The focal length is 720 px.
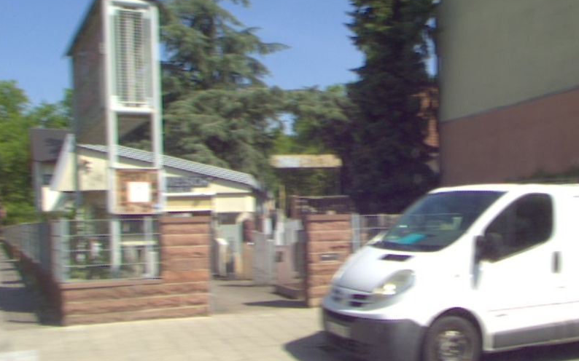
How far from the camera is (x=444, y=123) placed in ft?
96.5

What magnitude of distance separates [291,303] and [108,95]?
13.3ft

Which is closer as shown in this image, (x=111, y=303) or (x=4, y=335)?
(x=4, y=335)

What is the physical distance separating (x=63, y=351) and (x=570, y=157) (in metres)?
18.1

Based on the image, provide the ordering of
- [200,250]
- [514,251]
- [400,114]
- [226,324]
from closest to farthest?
[514,251]
[226,324]
[200,250]
[400,114]

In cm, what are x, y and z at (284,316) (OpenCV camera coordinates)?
(-6, 185, 1005)

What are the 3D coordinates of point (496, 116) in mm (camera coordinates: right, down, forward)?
(7558, -2234, 25695)

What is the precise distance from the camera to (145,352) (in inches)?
313

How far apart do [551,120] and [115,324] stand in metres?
17.5

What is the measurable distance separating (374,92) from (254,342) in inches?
866

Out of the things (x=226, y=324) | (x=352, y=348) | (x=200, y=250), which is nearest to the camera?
(x=352, y=348)

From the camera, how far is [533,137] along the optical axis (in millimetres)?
23697

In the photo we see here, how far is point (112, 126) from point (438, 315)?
5.95 meters

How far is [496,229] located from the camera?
27.6 feet

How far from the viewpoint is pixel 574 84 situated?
2178 cm

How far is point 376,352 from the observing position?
683cm

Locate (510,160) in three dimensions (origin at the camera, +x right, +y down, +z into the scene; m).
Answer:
(7.87, -0.70, 24.90)

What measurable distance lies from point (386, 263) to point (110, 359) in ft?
10.00

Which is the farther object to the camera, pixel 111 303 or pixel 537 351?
pixel 111 303

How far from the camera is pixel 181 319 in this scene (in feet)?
32.2

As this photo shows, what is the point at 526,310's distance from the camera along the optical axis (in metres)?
7.18

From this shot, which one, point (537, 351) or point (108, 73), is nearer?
point (537, 351)

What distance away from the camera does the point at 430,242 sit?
7.08m
